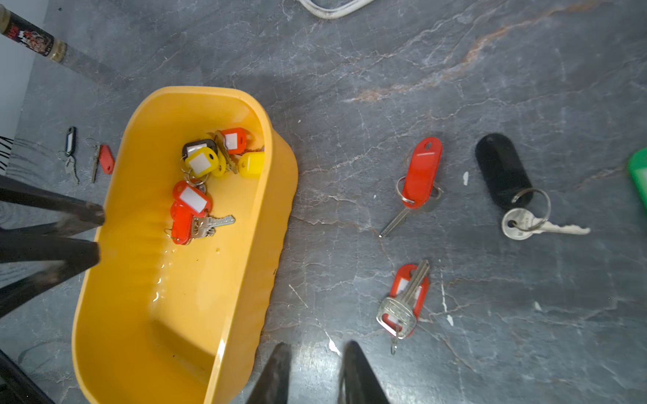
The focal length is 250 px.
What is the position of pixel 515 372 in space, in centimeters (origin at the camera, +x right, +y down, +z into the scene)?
(11.4, 9.5, 14.9)

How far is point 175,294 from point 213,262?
0.059 m

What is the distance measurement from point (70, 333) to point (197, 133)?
31.2 centimetres

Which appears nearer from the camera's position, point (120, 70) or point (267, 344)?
point (267, 344)

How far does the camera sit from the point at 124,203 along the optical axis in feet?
0.731

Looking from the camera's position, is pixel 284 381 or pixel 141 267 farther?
pixel 141 267

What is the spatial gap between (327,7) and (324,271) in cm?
22.7

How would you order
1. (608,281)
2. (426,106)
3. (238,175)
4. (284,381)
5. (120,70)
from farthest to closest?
(120,70) → (238,175) → (426,106) → (608,281) → (284,381)

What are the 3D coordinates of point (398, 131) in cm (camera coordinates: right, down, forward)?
(5.8, -5.1, 19.6)

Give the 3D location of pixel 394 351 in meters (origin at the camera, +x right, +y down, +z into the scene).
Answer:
(0.047, 0.094, 0.166)

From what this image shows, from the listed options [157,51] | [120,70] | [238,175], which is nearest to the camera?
[238,175]

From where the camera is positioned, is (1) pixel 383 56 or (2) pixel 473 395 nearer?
(2) pixel 473 395

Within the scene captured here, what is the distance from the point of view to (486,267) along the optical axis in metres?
0.162

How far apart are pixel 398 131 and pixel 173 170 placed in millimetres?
225

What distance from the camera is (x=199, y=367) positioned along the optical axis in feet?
0.748

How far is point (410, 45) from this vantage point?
0.664 feet

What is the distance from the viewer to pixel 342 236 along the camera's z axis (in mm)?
200

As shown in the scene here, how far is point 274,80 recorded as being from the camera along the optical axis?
249 mm

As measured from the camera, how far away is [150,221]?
24.4 centimetres

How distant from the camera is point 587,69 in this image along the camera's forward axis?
6.27 inches

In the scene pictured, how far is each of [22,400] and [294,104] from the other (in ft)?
1.677

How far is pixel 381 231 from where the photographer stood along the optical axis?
7.42 inches

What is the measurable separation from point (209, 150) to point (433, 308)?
226 millimetres
